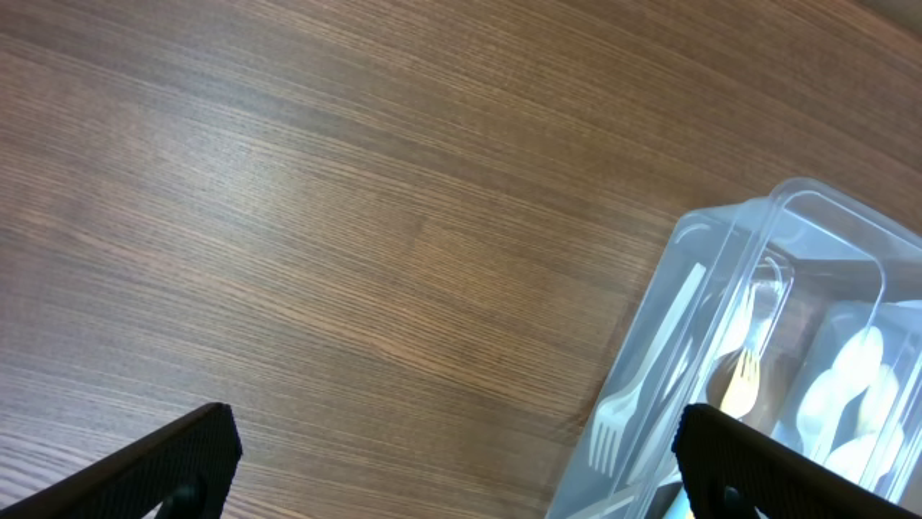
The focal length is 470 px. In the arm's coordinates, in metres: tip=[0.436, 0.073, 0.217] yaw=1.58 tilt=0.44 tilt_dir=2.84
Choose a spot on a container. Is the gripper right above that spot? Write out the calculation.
Container: pixel (785, 281)
Going straight down, the gripper lands at: (412, 297)
Offset right in the picture ≈ 0.287 m
Offset up in the picture ≈ 0.010 m
Picture right, in the arm's axes = (cos(yaw), sin(yaw)) = (cos(1.58), sin(1.58)) = (-0.009, 1.000)
Picture up, in the arm's axes = (-sin(yaw), cos(yaw)) = (-1.000, -0.009)
Move = offset right * picture right + offset up * picture up = 0.287 * (-0.009, 1.000) + 0.010 * (-1.000, -0.009) = (-0.013, 0.287) m
Goal = tip + move = (0.436, 0.073) + (-0.013, 0.287) = (0.423, 0.360) m
Length of the move = sqrt((-0.013)^2 + 0.287^2) = 0.287 m
Lined up (within 0.02 m)? 0.287 >= 0.02, so no
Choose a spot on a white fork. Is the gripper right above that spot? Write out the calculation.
White fork: pixel (615, 410)
Going straight down, the gripper lands at: (412, 297)
Offset right in the picture ≈ 0.151 m
Offset up in the picture ≈ -0.086 m
Picture right, in the arm's axes = (cos(yaw), sin(yaw)) = (cos(1.58), sin(1.58)) = (-0.009, 1.000)
Picture up, in the arm's axes = (-sin(yaw), cos(yaw)) = (-1.000, -0.009)
Move = offset right * picture right + offset up * picture up = 0.151 * (-0.009, 1.000) + (-0.086) * (-1.000, -0.009) = (0.085, 0.152) m
Goal = tip + move = (0.436, 0.073) + (0.085, 0.152) = (0.521, 0.225) m
Length of the move = sqrt(0.085^2 + 0.152^2) = 0.174 m
Lined up (within 0.02 m)? 0.174 >= 0.02, so no
